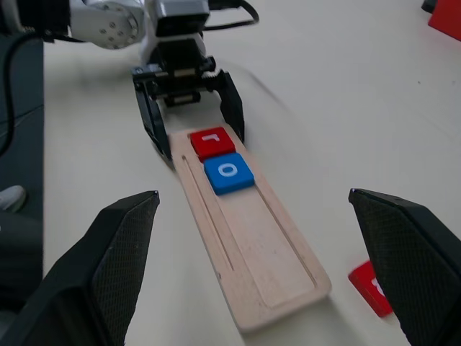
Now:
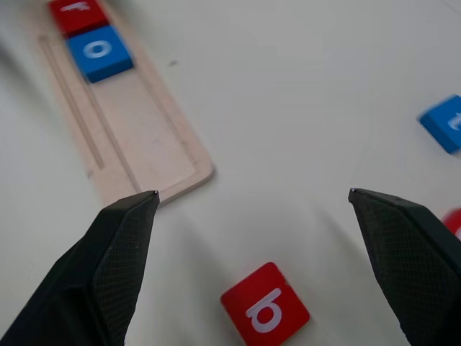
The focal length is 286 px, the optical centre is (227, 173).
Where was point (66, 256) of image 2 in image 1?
on the gripper
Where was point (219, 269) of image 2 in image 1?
out of view
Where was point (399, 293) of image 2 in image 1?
on the gripper
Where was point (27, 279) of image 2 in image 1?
out of view
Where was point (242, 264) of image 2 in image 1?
out of view
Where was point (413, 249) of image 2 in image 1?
on the gripper
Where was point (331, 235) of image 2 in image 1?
out of view
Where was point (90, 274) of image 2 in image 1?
on the gripper
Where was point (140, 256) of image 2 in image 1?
on the gripper
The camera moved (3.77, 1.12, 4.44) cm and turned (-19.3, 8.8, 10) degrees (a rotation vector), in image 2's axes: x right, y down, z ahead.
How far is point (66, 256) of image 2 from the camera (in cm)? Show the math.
Match in image 1: it moves with the camera, so can't triangulate
Estimated depth ≈ 6.3 cm
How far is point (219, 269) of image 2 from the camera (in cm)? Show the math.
Match in image 1: out of view, so can't triangulate
Estimated depth ≈ 13.8 cm
